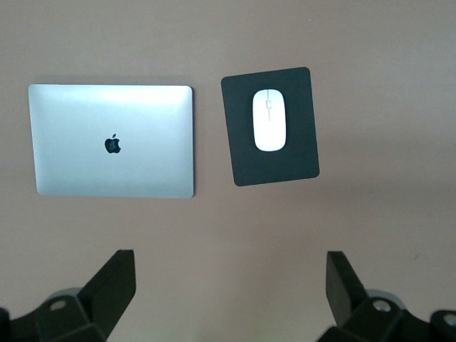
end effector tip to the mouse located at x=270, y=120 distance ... 44 centimeters
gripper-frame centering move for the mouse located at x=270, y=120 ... right: 4 centimeters and up: 7 centimeters
